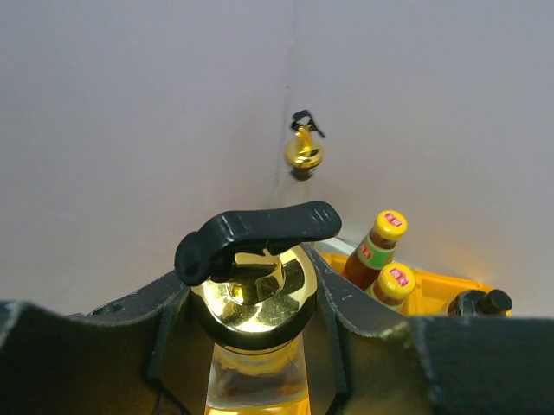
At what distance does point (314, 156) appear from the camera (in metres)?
0.305

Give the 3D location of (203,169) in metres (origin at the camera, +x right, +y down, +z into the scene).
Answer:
(-0.068, -0.037, 0.318)

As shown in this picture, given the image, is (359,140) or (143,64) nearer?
(143,64)

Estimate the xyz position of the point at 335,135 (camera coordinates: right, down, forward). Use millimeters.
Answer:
(77, -96, 437)

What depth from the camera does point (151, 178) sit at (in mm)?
256

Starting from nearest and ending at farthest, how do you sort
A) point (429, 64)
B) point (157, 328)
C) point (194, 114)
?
point (157, 328) < point (194, 114) < point (429, 64)

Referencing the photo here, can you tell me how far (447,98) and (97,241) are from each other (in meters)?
0.336

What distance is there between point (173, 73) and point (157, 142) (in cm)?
4.9

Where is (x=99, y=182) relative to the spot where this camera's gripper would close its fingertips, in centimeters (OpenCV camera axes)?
(-10.6, -3.5, 6.4)

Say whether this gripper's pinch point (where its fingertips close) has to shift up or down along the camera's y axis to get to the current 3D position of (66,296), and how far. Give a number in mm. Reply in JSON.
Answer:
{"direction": "down", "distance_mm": 42}

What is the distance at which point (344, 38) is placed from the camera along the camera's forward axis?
0.346 m

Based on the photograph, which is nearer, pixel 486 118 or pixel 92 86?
pixel 92 86

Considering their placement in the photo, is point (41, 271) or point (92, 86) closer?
point (92, 86)

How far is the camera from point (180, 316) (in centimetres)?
8.0

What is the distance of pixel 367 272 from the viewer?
0.397 m

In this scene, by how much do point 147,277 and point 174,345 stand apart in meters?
0.260

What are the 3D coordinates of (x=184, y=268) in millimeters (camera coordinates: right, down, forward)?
(-23, 15, 86)

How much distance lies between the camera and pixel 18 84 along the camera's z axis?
14.8 cm

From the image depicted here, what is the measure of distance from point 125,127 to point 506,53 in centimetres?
30.7

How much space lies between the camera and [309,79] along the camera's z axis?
399 mm

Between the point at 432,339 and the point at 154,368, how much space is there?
0.053 m

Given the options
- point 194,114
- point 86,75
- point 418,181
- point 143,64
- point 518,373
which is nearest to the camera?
point 518,373

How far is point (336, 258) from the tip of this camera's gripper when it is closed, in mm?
361

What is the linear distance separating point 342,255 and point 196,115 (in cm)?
32.0

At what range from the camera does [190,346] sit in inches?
3.55

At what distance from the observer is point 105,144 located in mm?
204

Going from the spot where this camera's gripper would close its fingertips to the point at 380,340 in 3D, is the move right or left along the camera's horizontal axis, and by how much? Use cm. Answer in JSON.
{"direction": "right", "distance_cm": 1.9}
